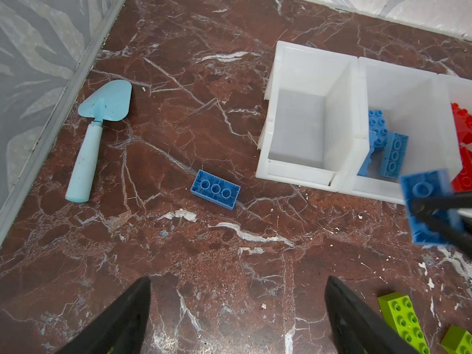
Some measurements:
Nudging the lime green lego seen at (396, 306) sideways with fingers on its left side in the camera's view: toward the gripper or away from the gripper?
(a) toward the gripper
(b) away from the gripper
(b) away from the gripper
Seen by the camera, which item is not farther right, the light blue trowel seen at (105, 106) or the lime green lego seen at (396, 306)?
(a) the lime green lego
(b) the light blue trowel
(b) the light blue trowel
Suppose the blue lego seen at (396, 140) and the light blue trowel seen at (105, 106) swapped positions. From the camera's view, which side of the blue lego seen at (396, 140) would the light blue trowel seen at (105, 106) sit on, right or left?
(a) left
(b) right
(b) right
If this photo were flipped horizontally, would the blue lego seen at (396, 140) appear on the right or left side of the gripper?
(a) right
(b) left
(b) left
